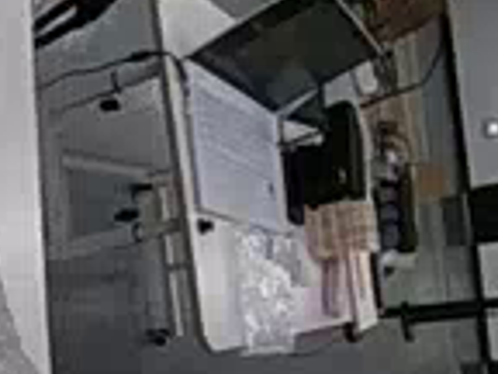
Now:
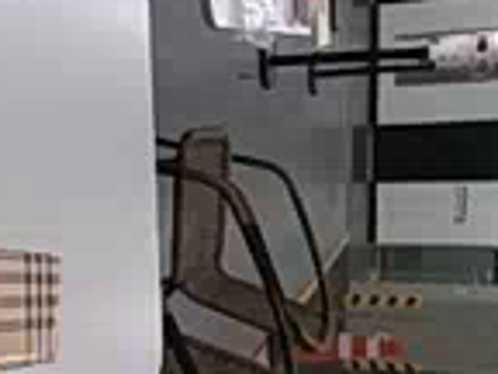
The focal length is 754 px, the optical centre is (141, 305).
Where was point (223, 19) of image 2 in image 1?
[221, 343]
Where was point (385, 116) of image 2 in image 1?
out of view
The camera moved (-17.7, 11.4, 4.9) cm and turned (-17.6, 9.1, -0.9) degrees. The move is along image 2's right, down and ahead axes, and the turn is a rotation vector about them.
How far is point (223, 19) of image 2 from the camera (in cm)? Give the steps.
Same point in image 1: (221, 343)
Lens distortion: small
Corrected for the turn = (221, 343) rotated by (17.6, -9.1, 0.9) degrees = (102, 107)
Parallax in x = 102 - 223 = -121 px
Pixels from centre = 102 - 141 = -39 px
Depth = (focal length * move right - pixels from centre * move ahead) / parallax = (754 * (-17.7) - (-39) * 4.9) / (-121) = (-13345.8 - (-191.1)) / (-121) = -13154.7 / (-121) = 108.7 cm
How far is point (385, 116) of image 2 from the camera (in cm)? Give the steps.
Same point in image 1: out of view, so can't triangulate
Depth by eye: about 873.2 cm
